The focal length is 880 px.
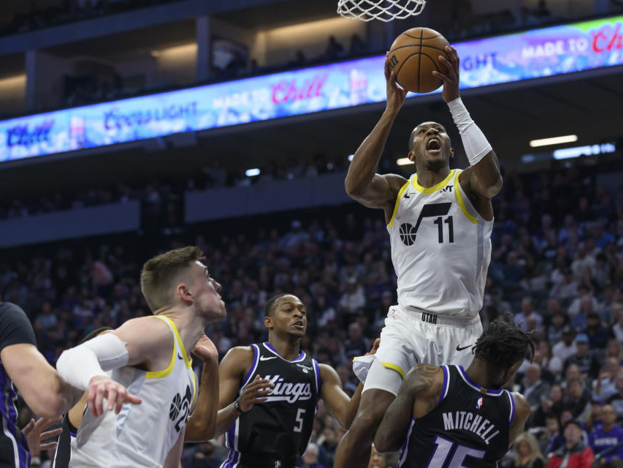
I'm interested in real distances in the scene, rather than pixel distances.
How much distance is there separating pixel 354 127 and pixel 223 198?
425cm

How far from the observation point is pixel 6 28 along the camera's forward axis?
30462mm

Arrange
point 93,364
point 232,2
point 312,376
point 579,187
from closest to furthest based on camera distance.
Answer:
point 93,364 < point 312,376 < point 579,187 < point 232,2

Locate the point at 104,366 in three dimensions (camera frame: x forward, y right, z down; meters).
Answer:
(3.79, -0.89, 0.57)

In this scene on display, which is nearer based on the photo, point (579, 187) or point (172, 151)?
point (579, 187)

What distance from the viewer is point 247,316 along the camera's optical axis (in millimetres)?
17877

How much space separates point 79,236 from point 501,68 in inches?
568

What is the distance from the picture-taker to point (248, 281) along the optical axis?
788 inches

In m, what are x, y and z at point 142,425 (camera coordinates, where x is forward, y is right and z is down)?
(4.10, -0.79, 0.89)

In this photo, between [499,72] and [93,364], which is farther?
[499,72]

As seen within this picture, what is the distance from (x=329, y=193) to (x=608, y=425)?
1350 cm

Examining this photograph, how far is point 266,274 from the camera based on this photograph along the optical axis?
65.6 feet

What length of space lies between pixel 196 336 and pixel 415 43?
8.54ft

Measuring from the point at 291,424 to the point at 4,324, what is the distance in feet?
11.6

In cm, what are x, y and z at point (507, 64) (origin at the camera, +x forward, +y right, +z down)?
(1996, 442, -381)

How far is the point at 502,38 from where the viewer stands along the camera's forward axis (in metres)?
20.1

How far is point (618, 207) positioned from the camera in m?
17.2

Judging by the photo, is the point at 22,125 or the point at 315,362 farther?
the point at 22,125

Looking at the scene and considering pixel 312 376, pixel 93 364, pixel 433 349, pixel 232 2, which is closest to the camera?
pixel 93 364

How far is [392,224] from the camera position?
5.99 m

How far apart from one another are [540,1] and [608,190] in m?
5.16

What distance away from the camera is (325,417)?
12925 mm

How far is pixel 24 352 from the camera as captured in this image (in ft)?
12.3
